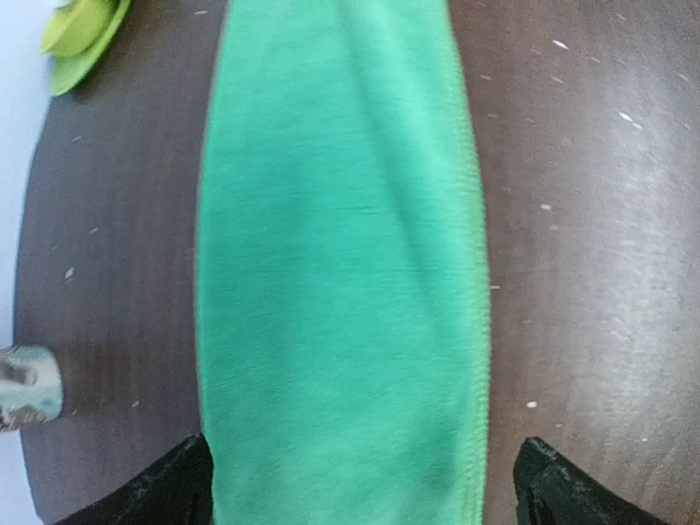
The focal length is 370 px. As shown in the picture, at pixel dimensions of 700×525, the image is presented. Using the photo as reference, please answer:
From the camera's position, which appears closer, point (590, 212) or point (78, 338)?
point (590, 212)

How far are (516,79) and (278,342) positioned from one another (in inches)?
6.95

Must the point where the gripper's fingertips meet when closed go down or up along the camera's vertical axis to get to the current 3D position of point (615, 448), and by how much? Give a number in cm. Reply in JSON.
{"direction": "down", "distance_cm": 2.7}

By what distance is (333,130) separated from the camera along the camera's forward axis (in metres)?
0.173

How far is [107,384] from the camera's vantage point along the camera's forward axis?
23.2 cm

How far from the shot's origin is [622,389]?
5.08 inches

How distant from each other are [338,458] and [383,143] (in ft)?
0.497

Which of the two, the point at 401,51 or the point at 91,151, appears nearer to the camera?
the point at 401,51

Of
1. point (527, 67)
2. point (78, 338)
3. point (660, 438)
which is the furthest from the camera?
point (78, 338)

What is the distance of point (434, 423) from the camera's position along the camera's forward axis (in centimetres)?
15.1

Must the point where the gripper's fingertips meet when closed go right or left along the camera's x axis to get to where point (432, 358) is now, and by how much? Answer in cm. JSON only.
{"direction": "right", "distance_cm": 3.1}

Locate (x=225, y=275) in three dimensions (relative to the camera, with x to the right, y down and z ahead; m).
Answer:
(-0.072, 0.001, 0.190)

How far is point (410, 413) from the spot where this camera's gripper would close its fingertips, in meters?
0.065

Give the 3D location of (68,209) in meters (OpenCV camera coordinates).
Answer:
(-0.275, -0.061, 0.269)

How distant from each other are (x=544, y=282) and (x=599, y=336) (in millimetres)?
36

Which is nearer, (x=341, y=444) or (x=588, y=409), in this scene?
(x=588, y=409)

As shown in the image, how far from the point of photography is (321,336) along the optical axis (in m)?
0.168

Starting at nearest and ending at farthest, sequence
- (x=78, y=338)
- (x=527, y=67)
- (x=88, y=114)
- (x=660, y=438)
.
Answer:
(x=660, y=438)
(x=527, y=67)
(x=78, y=338)
(x=88, y=114)

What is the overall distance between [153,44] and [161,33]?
12 mm

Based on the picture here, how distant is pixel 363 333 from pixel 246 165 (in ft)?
0.360

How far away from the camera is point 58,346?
0.263 meters

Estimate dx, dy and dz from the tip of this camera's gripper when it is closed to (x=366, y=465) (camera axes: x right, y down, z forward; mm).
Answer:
(3, 37, 64)

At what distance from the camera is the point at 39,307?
0.282m

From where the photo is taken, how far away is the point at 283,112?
0.184 metres

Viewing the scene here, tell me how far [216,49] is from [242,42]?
3.3cm

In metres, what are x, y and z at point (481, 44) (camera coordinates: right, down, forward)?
(0.064, -0.120, 0.159)

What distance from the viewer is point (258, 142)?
0.187 meters
